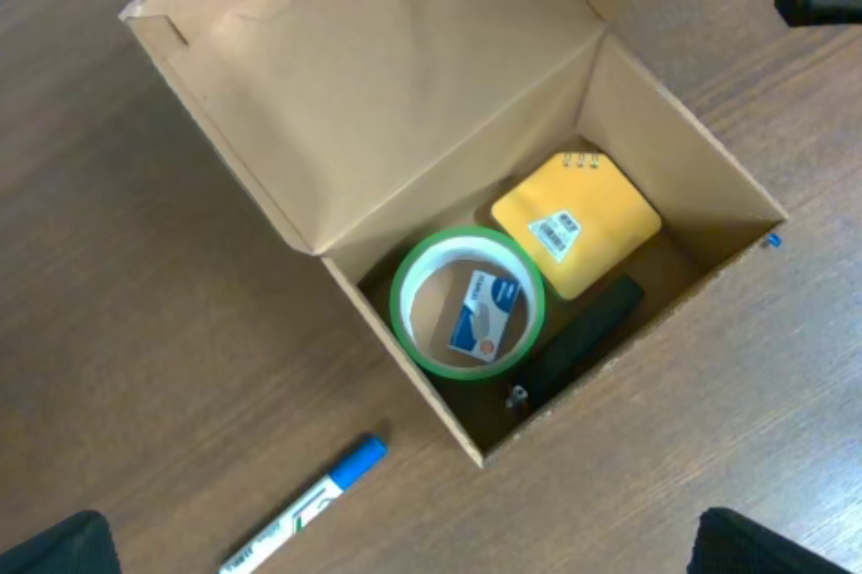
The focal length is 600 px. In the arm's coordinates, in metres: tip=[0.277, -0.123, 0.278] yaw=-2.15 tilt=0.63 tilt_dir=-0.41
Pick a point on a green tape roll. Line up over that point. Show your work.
Green tape roll: pixel (473, 244)
Where the gripper would land: (464, 458)
Offset right in the picture ~ 0.008 m
Offset up in the picture ~ 0.129 m
Picture right, in the arm's axes = (cos(yaw), sin(yaw)) = (cos(-2.15), sin(-2.15)) = (-0.547, -0.837)
Picture up, in the arm's axes = (-sin(yaw), cos(yaw)) = (0.837, -0.547)
Move = offset right * picture right + offset up * picture up = 0.008 * (-0.547, -0.837) + 0.129 * (0.837, -0.547) = (0.104, -0.077) m
Goal = tip + move = (0.277, -0.123) + (0.104, -0.077) = (0.381, -0.200) m
Distance to move = sqrt(0.104**2 + (-0.077)**2) = 0.129 m
Lined up to begin with (within 0.02 m)? 0.129 >= 0.02, so no
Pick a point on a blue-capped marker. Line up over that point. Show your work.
Blue-capped marker: pixel (364, 457)
Where the gripper would land: (464, 458)
Offset right in the picture ~ -0.062 m
Offset up in the picture ~ 0.000 m
Picture right, in the arm's axes = (cos(yaw), sin(yaw)) = (cos(-2.15), sin(-2.15)) = (-0.547, -0.837)
Picture up, in the arm's axes = (-sin(yaw), cos(yaw)) = (0.837, -0.547)
Move = offset right * picture right + offset up * picture up = -0.062 * (-0.547, -0.837) + 0.000 * (0.837, -0.547) = (0.034, 0.052) m
Goal = tip + move = (0.277, -0.123) + (0.034, 0.052) = (0.311, -0.071) m
Distance to move = sqrt(0.034**2 + 0.052**2) = 0.062 m
Lined up to begin with (within 0.02 m)? 0.062 >= 0.02, so no
